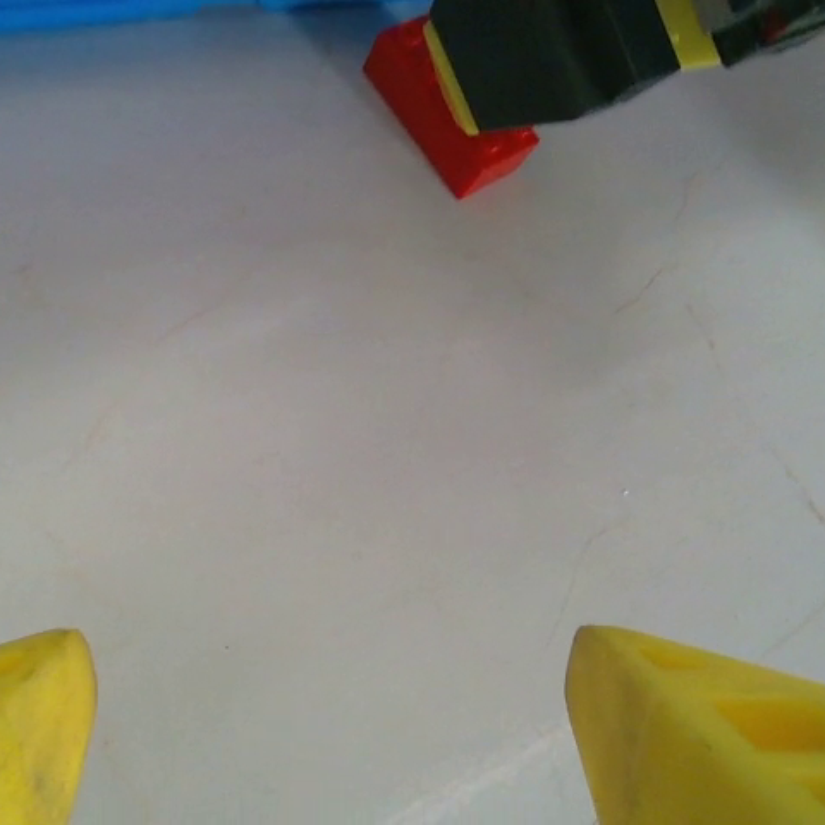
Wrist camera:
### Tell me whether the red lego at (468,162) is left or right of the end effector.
Right.

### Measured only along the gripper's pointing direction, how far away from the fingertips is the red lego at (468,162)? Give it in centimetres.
About 18.4 cm.

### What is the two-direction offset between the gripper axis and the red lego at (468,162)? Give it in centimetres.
Right: 5.0 cm, up: 4.8 cm.

